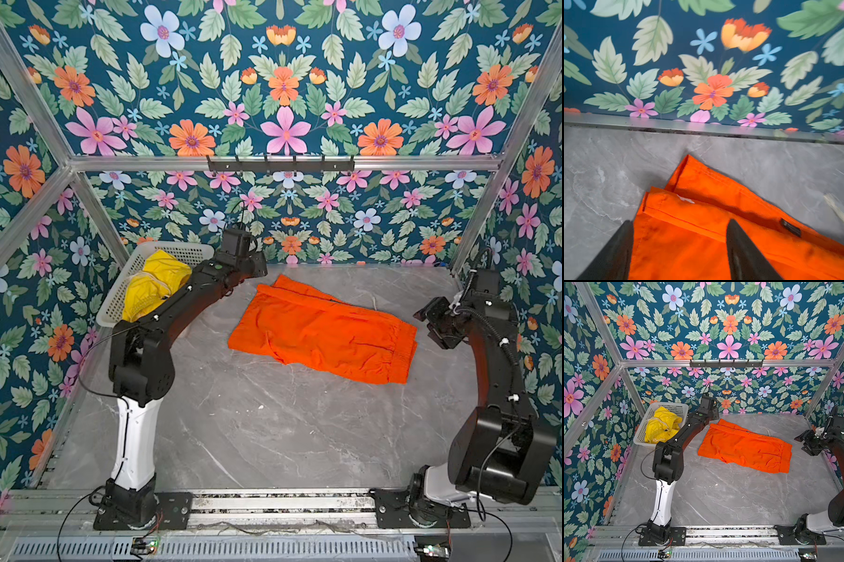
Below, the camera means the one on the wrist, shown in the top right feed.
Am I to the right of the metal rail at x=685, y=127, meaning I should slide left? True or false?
false
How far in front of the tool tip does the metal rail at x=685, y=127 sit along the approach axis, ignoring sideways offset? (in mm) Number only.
256
